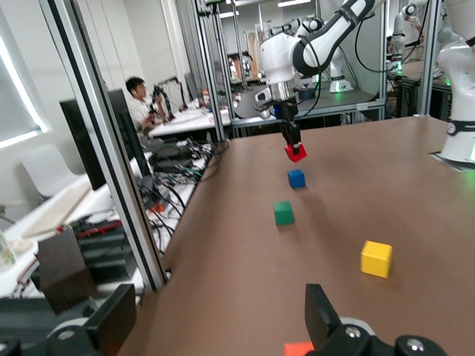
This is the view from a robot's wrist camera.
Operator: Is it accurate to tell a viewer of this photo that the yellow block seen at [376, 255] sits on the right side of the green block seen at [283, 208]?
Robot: Yes
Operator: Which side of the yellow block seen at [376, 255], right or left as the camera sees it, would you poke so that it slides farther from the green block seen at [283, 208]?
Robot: Left
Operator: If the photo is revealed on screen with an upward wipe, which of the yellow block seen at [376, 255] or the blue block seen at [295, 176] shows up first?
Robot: The yellow block
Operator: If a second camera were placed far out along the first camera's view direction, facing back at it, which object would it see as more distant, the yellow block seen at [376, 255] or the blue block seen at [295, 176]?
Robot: The yellow block
